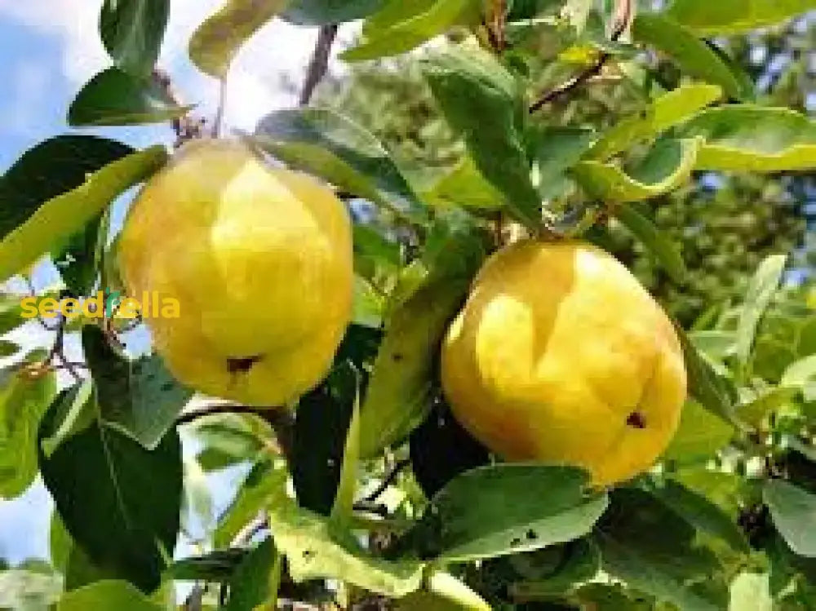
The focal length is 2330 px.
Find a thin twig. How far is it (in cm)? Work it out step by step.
Position in the image: (318, 62)
Endpoints: (303, 105), (332, 24)
Apparent size = √((332 - 303)² + (105 - 24)²) = 86 px
Actual size ≈ 3.3 cm
Depth = focal length × actual size / apparent size = 2330 × 3.3 / 86 = 89.4 cm
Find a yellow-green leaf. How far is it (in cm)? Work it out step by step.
Position in the image: (644, 176)
Endpoints: (583, 188), (696, 160)
Apparent size = √((696 - 583)² + (188 - 160)²) = 116 px
Actual size ≈ 4.1 cm
Depth = focal length × actual size / apparent size = 2330 × 4.1 / 116 = 82.4 cm
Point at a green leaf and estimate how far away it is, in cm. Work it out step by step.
Position in the image: (417, 342)
Endpoints: (368, 456), (467, 223)
Apparent size = √((467 - 368)² + (456 - 223)²) = 253 px
Actual size ≈ 9.0 cm
Depth = focal length × actual size / apparent size = 2330 × 9.0 / 253 = 82.9 cm
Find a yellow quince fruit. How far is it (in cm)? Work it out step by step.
Position in the image: (241, 272)
Endpoints: (187, 145), (294, 397)
Apparent size = √((294 - 187)² + (397 - 145)²) = 274 px
Actual size ≈ 8.6 cm
Depth = focal length × actual size / apparent size = 2330 × 8.6 / 274 = 73.1 cm
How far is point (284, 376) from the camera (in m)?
0.741
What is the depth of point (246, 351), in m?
0.727
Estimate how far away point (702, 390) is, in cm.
86.1
